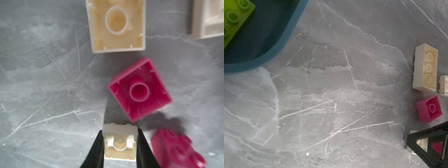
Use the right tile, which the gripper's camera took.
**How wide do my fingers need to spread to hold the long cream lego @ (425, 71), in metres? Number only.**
0.038

